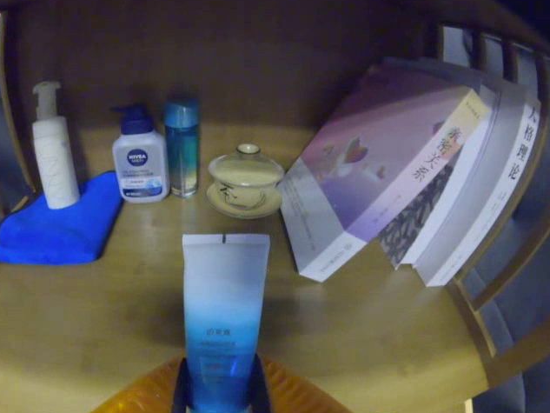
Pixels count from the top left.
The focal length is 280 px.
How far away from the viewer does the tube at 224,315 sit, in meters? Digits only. 0.103
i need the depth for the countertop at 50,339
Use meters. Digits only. 0.138
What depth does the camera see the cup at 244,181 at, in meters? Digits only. 0.281
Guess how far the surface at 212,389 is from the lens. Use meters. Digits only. 0.097
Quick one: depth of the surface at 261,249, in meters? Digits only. 0.109
